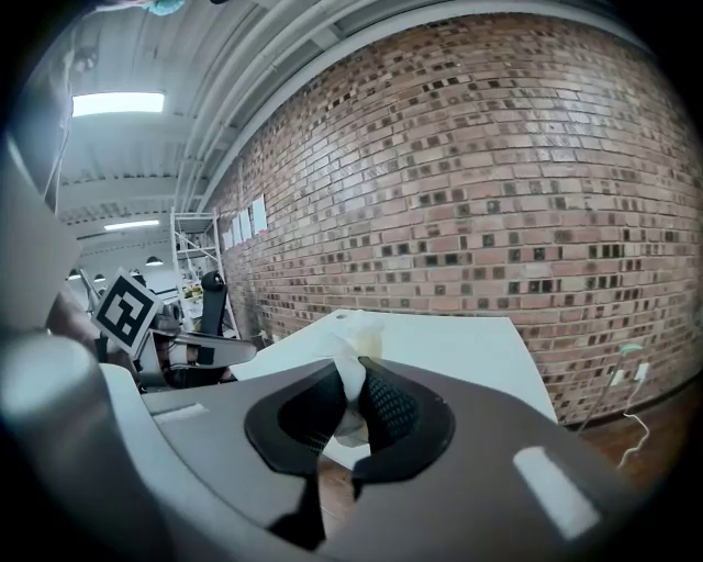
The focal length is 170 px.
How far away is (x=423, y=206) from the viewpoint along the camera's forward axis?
0.601m

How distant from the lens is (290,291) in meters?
1.161

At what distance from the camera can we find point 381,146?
63.1cm

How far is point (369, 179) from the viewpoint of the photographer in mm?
695

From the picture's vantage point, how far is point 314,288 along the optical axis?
3.323 feet

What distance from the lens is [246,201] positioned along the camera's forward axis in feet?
4.394

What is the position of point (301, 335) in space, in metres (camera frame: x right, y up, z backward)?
(-0.212, -0.237, -0.636)

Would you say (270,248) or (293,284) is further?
(270,248)

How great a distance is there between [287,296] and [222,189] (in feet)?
6.174

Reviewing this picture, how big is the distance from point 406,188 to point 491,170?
0.338 m

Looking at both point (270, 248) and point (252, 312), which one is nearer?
point (270, 248)

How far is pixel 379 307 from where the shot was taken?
79.3 cm

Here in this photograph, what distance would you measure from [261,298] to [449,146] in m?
1.713

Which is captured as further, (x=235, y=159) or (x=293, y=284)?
(x=235, y=159)

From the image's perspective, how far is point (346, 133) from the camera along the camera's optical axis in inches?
27.64

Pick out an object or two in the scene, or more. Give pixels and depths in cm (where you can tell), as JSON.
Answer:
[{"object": "table", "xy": [449, 335], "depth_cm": 47.5}, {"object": "tissue", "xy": [354, 335]}]

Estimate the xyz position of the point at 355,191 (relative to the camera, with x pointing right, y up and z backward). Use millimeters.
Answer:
(9, 415, -746)

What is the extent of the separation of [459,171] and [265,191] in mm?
1312
